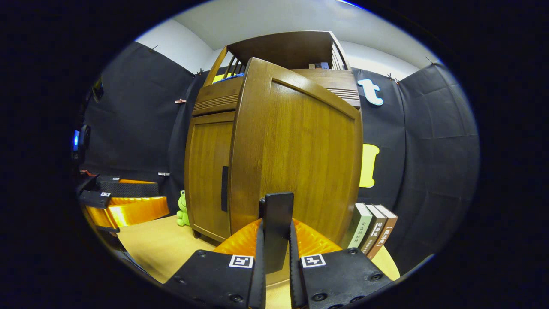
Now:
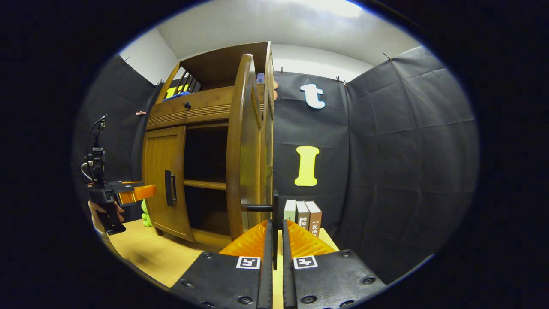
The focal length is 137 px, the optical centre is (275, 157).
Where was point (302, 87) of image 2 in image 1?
[359, 82]
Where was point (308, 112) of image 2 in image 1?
[367, 108]
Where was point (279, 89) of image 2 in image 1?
hidden
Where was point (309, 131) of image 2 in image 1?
[369, 129]
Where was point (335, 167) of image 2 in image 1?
[392, 169]
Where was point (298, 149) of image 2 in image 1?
[362, 147]
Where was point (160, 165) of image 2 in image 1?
[213, 156]
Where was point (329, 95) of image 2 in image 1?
[384, 92]
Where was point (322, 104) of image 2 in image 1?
[381, 101]
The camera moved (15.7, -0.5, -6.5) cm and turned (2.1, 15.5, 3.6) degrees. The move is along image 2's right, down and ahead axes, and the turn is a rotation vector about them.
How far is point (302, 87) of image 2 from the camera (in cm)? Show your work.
Same point in image 1: (359, 82)
Lens distortion: too large to triangulate
Depth: about 97.4 cm
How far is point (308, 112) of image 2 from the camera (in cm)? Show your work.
Same point in image 1: (367, 108)
Lens distortion: too large to triangulate
Depth: about 95.7 cm
